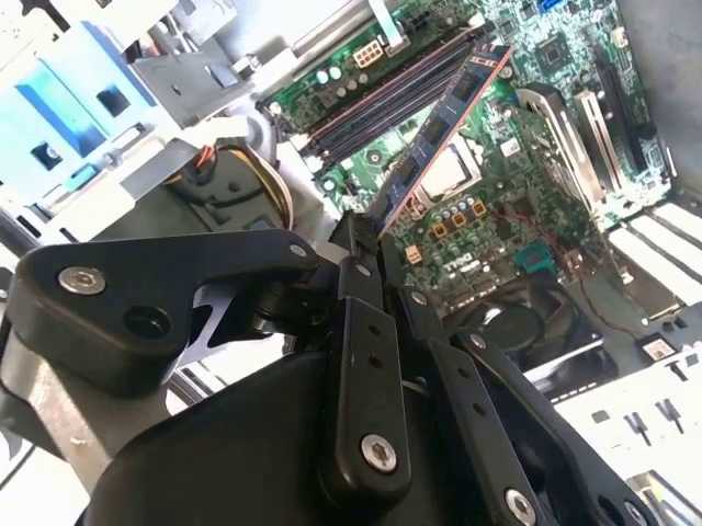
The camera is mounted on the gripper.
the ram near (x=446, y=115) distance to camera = 146 mm.
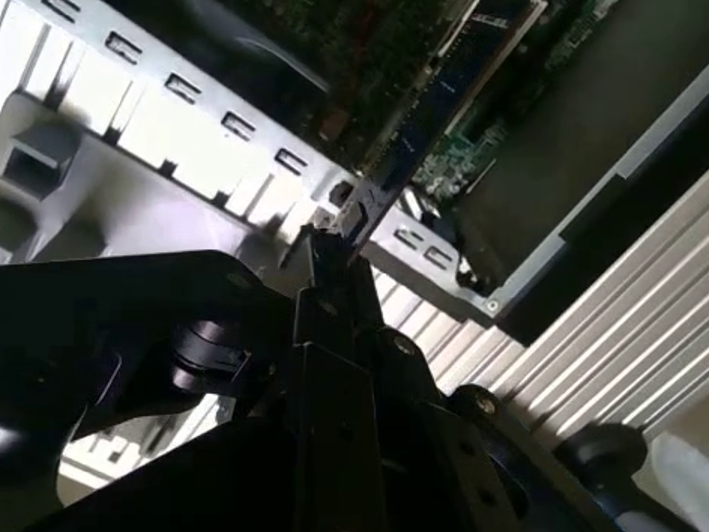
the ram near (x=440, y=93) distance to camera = 148 mm.
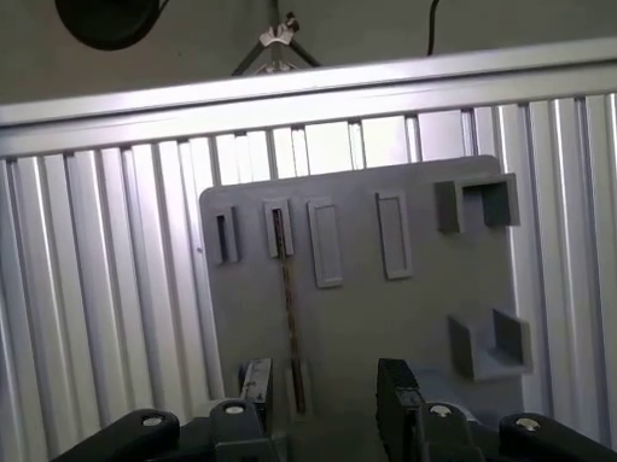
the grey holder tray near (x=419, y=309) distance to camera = 332 mm.
